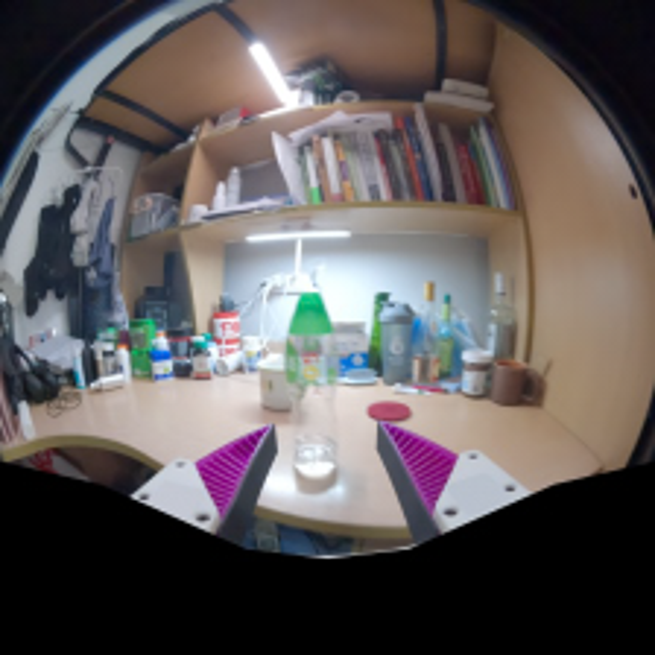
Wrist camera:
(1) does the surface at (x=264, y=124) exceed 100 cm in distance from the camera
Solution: no
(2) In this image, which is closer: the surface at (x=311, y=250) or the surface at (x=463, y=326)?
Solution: the surface at (x=463, y=326)
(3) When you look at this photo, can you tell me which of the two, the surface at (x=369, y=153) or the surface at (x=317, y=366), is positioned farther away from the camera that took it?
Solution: the surface at (x=369, y=153)
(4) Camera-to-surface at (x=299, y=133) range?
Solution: 57.3 cm
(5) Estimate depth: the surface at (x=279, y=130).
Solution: 63.3 cm
